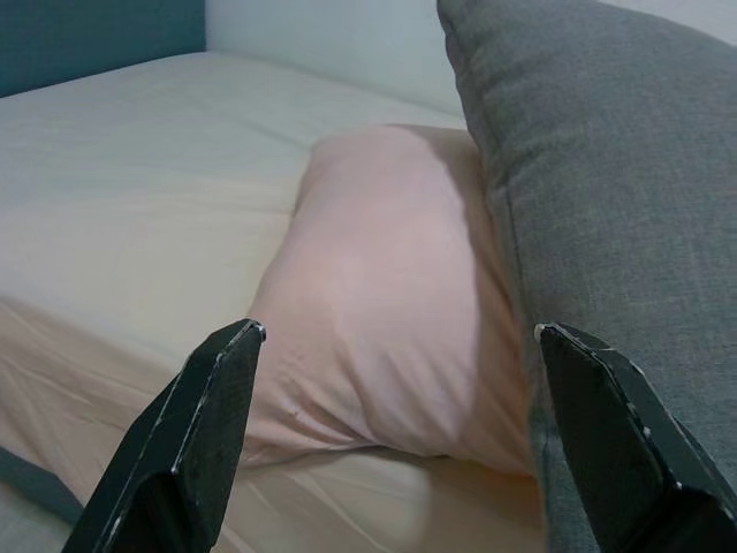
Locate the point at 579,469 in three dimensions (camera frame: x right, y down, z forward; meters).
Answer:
(0.037, 0.036, 0.088)

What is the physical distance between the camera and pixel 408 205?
0.340m

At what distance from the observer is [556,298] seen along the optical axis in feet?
0.705

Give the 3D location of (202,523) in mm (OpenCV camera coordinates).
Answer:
(-28, 39, 74)

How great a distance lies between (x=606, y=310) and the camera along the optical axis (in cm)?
19.1

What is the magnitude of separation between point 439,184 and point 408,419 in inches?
6.88

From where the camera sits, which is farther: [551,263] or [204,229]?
[204,229]

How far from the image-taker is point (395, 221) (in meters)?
0.326

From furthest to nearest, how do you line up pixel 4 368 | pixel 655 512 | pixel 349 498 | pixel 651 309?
pixel 4 368, pixel 349 498, pixel 651 309, pixel 655 512

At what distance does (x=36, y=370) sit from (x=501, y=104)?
1.405ft

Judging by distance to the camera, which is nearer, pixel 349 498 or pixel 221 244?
pixel 349 498

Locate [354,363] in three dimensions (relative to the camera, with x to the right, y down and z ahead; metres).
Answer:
(-0.013, 0.050, 0.274)

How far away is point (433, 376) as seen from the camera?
271 millimetres

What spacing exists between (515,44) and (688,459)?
30.8 centimetres

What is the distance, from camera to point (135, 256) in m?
0.446

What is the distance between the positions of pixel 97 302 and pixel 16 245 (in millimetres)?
126

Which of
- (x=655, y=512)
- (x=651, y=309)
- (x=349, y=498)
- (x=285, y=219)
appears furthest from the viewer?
(x=285, y=219)

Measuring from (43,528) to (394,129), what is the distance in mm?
662

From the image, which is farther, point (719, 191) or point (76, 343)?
point (76, 343)

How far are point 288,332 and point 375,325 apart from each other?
0.173ft

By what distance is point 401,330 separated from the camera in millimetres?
276

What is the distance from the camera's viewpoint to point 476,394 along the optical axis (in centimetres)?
26.7

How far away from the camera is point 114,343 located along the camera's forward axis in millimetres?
371
